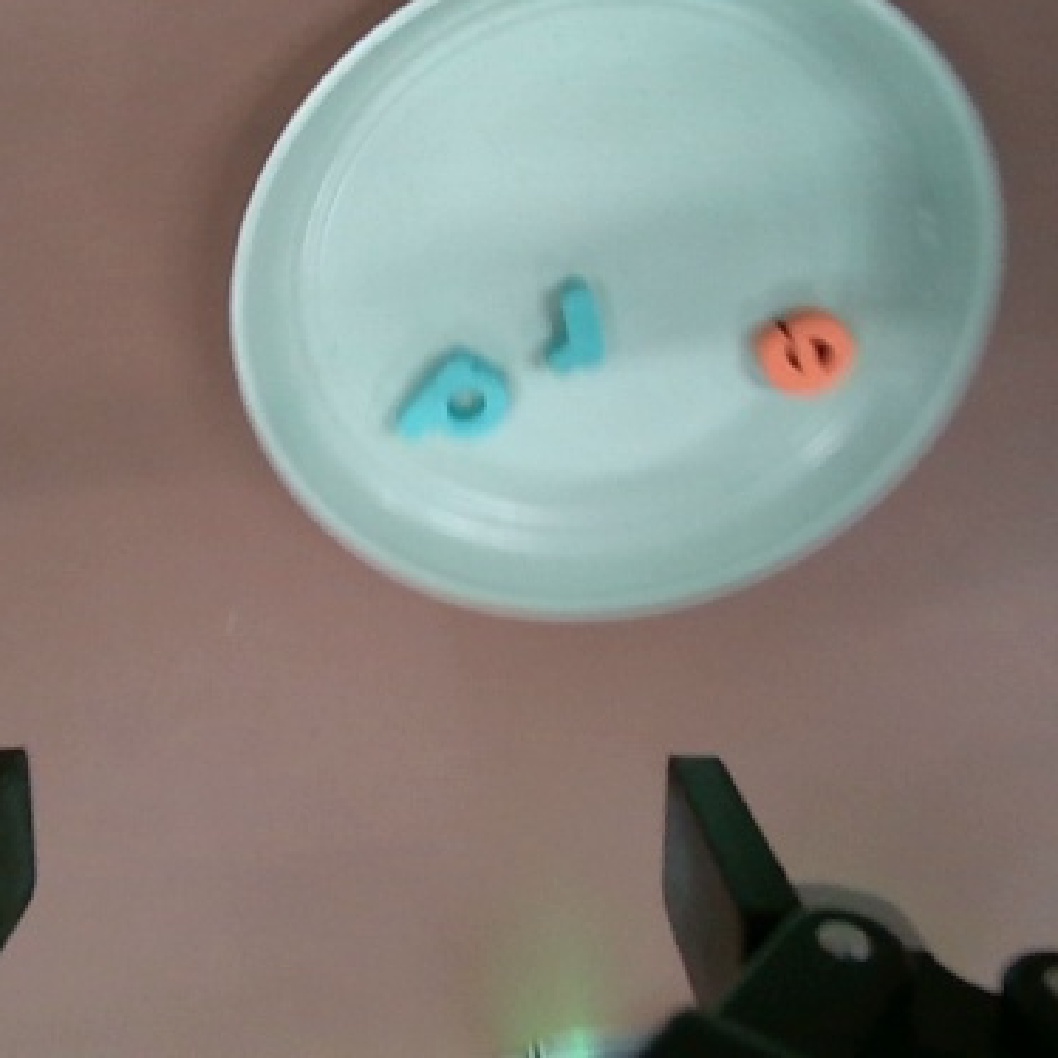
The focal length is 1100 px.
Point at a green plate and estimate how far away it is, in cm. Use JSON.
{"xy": [369, 157], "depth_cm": 27.7}
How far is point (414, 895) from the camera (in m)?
0.456
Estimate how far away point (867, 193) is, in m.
0.290
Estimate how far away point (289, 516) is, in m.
0.347
